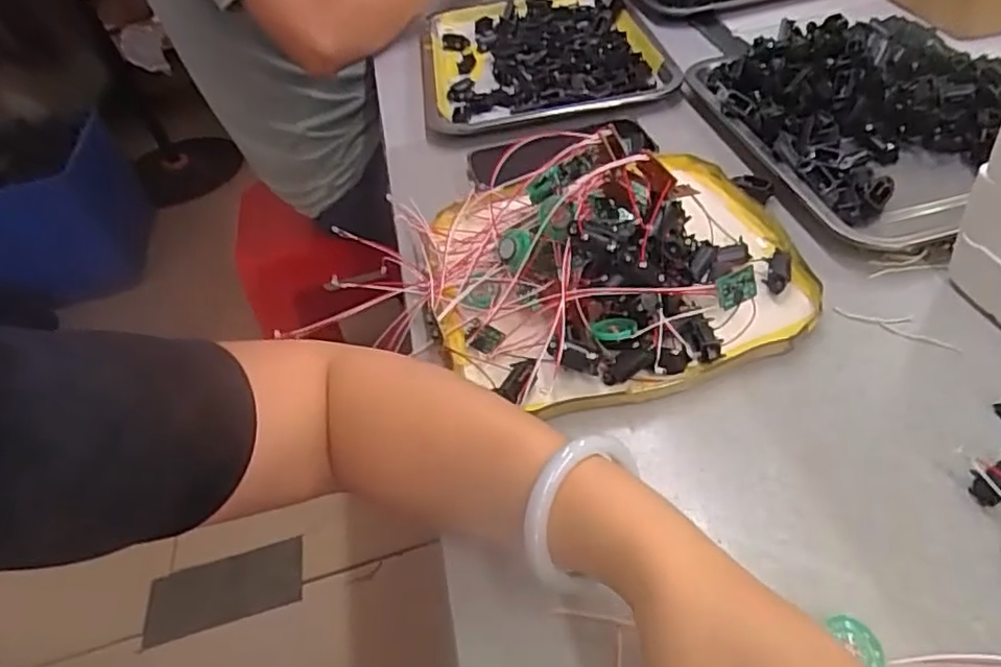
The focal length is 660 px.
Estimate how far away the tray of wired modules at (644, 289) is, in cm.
44.3
